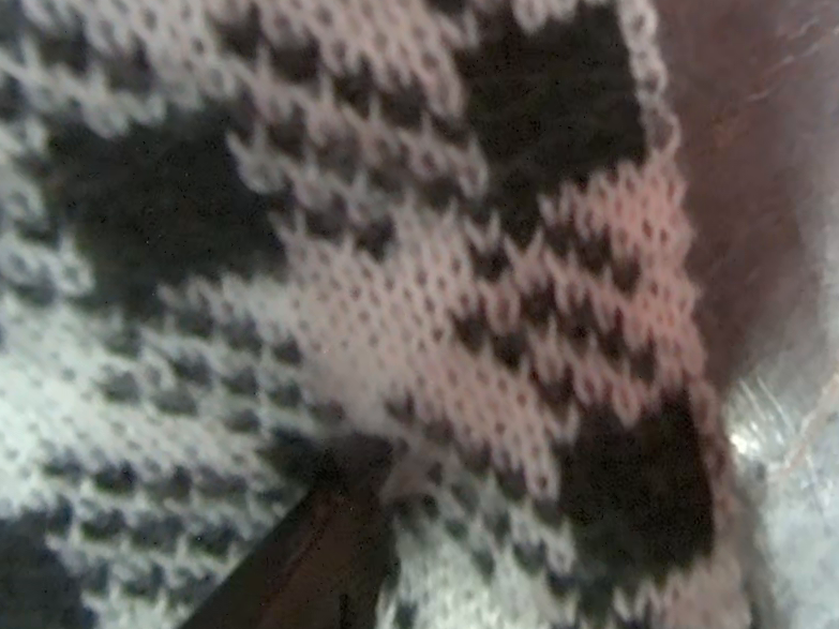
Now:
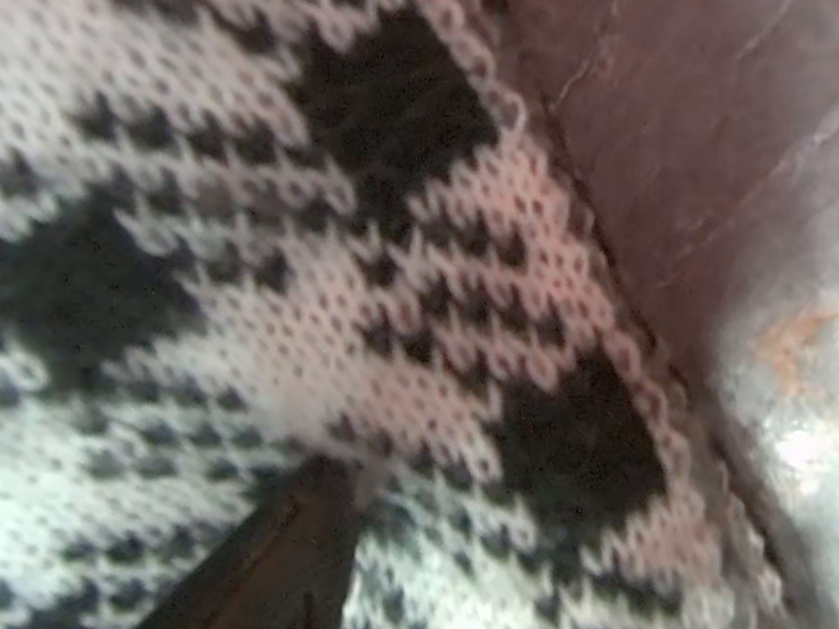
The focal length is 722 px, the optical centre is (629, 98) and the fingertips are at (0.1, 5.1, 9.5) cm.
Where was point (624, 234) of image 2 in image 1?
[717, 42]
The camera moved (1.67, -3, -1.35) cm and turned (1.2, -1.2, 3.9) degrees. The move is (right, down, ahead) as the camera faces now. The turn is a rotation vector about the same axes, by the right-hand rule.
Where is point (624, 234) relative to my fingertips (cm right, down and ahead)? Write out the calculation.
Match in image 1: (717, 42)
Lens distortion: small
Without the rotation = (717, 42) rotated by (-1.2, 1.2, -3.9) degrees = (729, 51)
Parallax in y = 51 − 234 = -183 px
Pixels from centre = 51 − 98 = -47 px
Depth = (focal length × move down − pixels from centre × move ahead) / parallax = (722 × (-3) − (-47) × (-1.35)) / (-183) = (-2166 − 63.45) / (-183) = -2229.45 / (-183) = 12.2 cm
Right of the camera ≈ -0.1 cm
Down from the camera ≈ 2.1 cm
Offset = (right, down, depth) − fingertips = (-0.1, 2.1, 12.2) − (0.1, 5.1, 9.5) = (-0.2, -3.0, 2.7) cm
Would closing now pinch that exact spot? no
